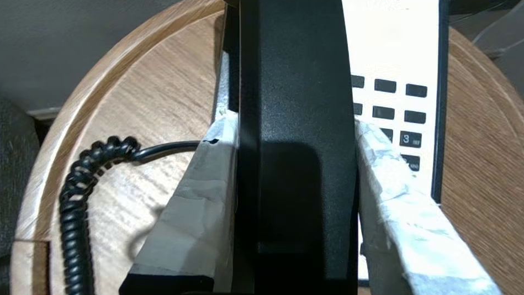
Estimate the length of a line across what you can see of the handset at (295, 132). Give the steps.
Real span ≈ 3.1 cm
Edge pixels: (239, 136), (354, 128)
Span in pixels = √((354 − 239)² + (136 − 128)²) = 115 px
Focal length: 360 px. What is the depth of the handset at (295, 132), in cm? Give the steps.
Depth = focal length × real span / span in pixels = 360 × 3.1 / 115 = 9.7 cm
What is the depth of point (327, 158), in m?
0.095
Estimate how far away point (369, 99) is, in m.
0.226
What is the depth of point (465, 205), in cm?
27.6
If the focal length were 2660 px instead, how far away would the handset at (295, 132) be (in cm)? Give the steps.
Depth = focal length × real span / span in pixels = 2660 × 3.1 / 115 = 71.7 cm
